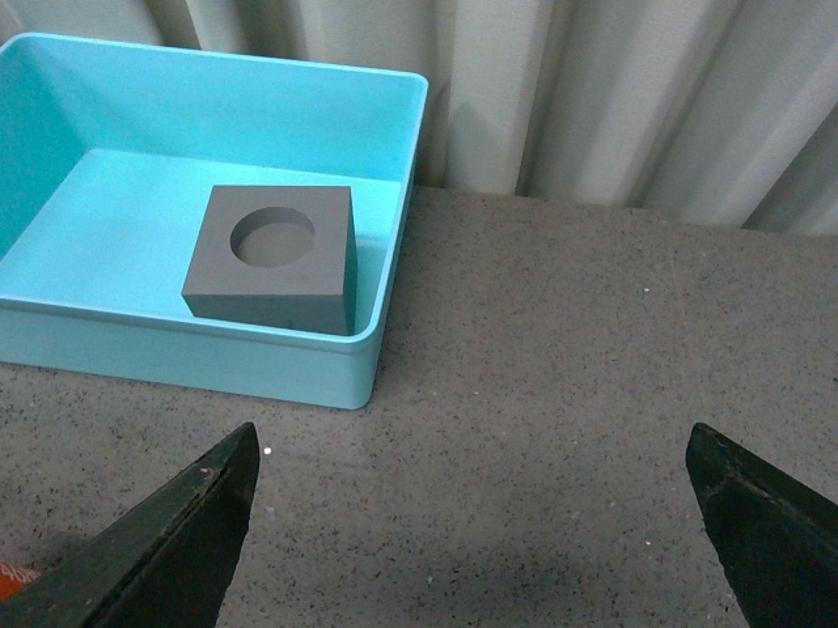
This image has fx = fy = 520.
How much reach is still needed along the approach axis to get level with the square-recess cube located at (x=275, y=264)? Answer in a sentence.
Along where the gripper points, the separation between its tips and the square-recess cube located at (x=275, y=264) is 0.21 metres.

Check whether the square-recess cube located at (x=275, y=264) lies right of the TCP. Yes or no?
No

